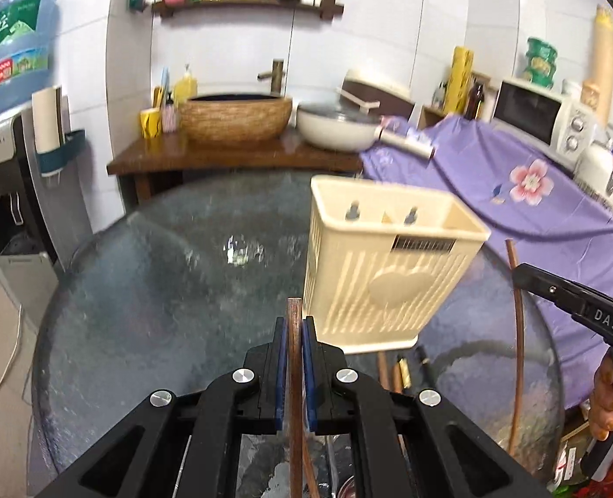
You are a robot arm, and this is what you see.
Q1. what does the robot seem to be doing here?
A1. it seems to be handling chopsticks and other utensils around a cream plastic holder.

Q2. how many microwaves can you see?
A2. there's one microwave.

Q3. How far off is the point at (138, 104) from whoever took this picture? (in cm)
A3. 76.4 centimeters

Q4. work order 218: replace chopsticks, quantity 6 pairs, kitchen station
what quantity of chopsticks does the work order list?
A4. it lists 6 pairs.

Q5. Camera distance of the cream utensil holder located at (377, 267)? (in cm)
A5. 18.6 centimeters

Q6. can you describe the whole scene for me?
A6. it's a kitchen with a dark round table in the middle, holding a cream plastic container with some utensils near it. behind it there's a wooden counter with a woven-looking basin and a white pan, plus a purple flowered cloth on the right. black gripper parts show at the bottom and right edge, and a water dispenser stands on the left.

